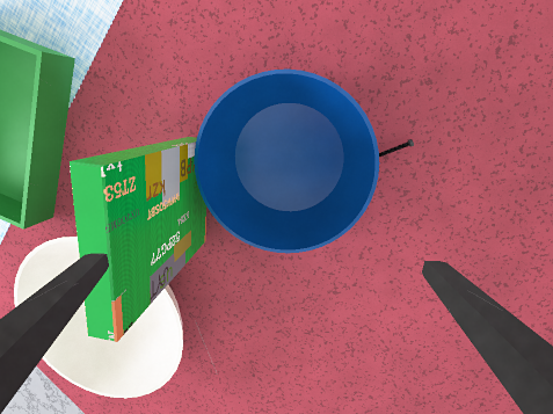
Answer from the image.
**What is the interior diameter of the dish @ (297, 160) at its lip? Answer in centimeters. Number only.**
10

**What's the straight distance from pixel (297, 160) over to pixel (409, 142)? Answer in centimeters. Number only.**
7

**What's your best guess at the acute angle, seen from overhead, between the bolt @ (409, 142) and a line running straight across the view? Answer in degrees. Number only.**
24

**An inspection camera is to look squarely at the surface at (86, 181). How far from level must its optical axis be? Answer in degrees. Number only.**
90

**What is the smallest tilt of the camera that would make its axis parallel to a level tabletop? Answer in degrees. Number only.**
71

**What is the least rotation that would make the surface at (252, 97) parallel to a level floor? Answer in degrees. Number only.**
62

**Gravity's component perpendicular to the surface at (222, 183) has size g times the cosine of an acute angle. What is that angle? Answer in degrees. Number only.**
62

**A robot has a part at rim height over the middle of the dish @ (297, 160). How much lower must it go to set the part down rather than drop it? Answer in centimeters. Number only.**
3

